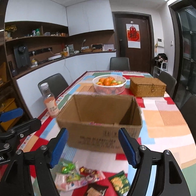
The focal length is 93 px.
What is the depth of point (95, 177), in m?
0.209
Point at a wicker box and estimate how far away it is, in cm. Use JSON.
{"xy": [147, 86], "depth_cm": 51.4}
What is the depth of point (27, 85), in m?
0.848
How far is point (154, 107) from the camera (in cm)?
45.7
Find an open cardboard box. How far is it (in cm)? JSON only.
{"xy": [101, 120], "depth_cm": 39.7}
